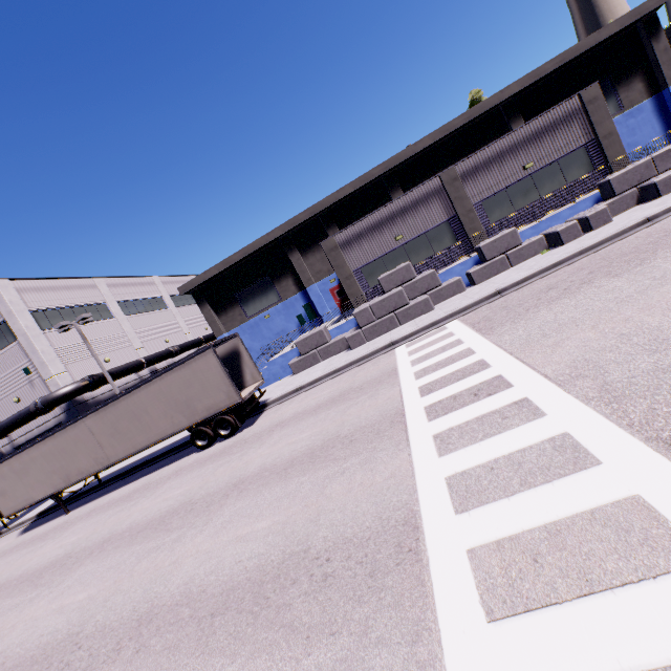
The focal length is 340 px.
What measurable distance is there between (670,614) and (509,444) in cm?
273

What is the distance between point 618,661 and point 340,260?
2016 cm

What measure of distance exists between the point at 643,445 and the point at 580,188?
18624 mm

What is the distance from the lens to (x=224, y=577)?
18.6 ft

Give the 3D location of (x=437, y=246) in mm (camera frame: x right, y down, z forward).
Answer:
(6275, -5438, 20594)

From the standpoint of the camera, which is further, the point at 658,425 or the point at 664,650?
the point at 658,425

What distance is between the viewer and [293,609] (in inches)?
170

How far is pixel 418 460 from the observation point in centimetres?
600

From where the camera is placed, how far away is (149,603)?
19.9 feet

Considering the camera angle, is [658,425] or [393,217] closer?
[658,425]

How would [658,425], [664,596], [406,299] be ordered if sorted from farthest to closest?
[406,299]
[658,425]
[664,596]

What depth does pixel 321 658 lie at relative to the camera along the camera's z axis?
3531 millimetres

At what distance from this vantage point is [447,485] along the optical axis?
5027 millimetres

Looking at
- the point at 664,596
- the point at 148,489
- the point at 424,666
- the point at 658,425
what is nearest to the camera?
the point at 664,596

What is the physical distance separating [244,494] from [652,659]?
7750mm

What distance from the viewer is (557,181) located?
19.1m

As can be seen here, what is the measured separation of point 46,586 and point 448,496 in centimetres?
1161

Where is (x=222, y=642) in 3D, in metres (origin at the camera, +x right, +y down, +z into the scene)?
(-1.48, 4.02, 4.39)

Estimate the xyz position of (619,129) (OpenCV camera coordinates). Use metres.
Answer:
(21.12, -15.34, 24.98)

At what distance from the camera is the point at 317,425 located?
10586 mm

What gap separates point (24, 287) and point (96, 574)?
82.2ft

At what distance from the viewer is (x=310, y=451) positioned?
8875 mm

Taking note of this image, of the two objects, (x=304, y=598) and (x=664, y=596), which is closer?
(x=664, y=596)
